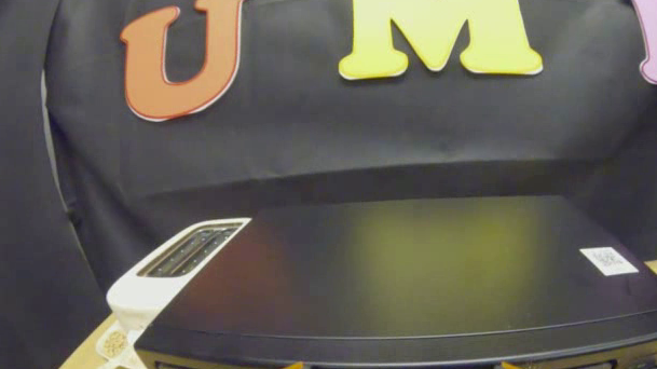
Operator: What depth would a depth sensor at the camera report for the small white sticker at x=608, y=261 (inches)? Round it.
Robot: 6 in
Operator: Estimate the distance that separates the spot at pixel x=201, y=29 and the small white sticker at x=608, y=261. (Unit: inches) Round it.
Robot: 29 in
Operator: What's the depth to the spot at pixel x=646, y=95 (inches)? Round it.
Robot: 17 in
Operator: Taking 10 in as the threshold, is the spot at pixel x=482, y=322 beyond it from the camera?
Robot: no
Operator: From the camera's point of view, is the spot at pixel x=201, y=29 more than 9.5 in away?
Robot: yes
